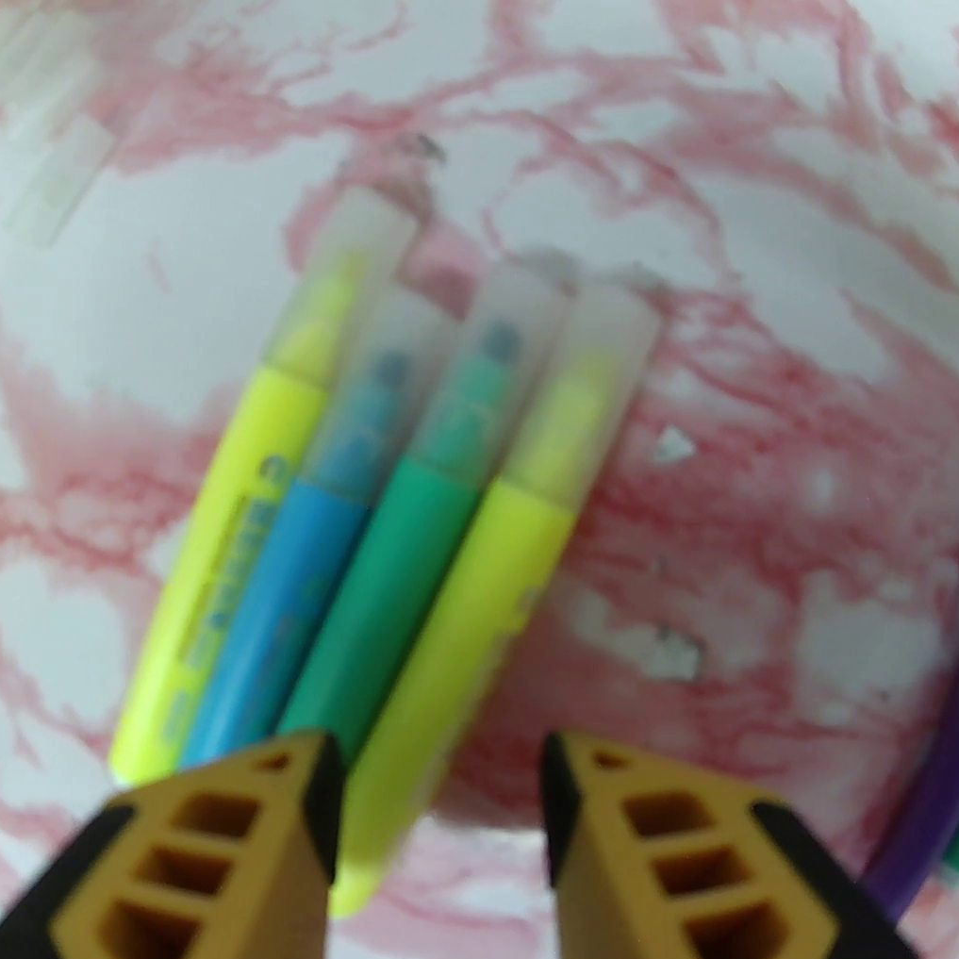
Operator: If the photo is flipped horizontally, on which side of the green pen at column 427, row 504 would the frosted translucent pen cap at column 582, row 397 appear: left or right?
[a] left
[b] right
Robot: [a]
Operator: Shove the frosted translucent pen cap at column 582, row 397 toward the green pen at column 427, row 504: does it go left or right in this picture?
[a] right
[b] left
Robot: [b]
